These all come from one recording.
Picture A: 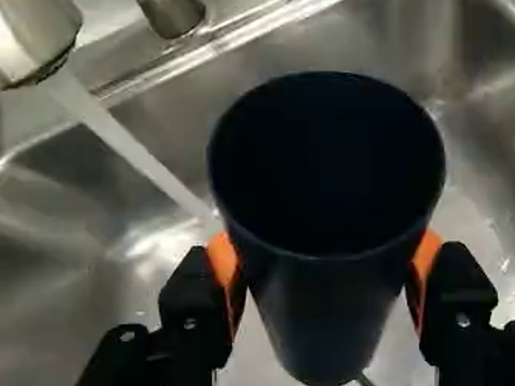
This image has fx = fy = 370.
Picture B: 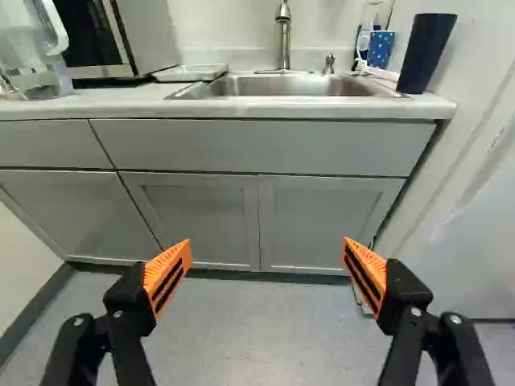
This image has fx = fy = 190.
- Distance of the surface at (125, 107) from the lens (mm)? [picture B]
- 489 millimeters.
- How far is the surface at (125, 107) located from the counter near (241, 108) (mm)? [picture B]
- 302 millimeters.
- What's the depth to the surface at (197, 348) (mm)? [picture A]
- 124 millimeters.
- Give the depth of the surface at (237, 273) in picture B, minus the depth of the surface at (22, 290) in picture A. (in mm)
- 582 millimeters.
